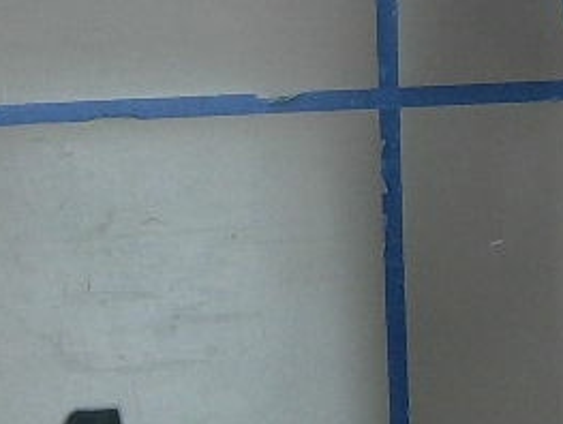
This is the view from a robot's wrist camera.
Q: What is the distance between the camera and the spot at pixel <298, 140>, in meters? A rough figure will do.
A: 0.48 m
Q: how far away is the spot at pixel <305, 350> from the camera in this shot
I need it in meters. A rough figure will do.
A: 0.50 m
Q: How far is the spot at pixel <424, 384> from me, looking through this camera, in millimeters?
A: 502 mm
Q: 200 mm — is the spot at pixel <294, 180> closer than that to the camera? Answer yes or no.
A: no
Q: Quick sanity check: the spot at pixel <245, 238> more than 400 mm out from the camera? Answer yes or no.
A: yes
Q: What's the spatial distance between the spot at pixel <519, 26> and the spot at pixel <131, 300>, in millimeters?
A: 231 mm
